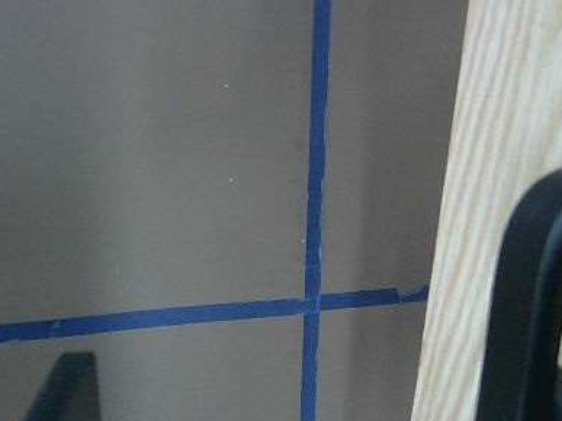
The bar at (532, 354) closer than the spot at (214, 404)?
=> Yes.
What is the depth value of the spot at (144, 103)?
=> 32.9 centimetres.
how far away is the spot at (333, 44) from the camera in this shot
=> 35.4 centimetres.
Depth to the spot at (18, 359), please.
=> 33.5 centimetres.
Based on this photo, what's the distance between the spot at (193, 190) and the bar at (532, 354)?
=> 24.1 centimetres.
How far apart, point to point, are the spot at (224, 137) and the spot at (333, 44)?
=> 7.5 centimetres.
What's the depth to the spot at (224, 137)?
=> 34.6 centimetres.
